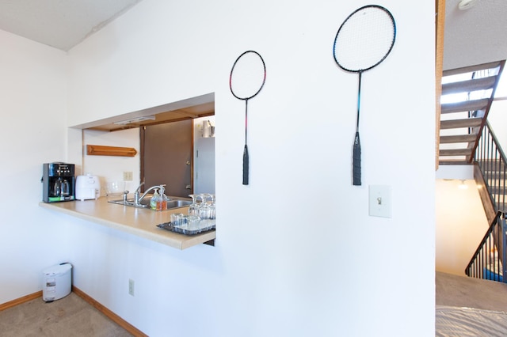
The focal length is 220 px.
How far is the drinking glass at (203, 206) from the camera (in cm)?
137.8
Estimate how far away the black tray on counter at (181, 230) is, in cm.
118.2
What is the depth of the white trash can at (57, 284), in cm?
223.0
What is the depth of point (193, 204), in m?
1.425
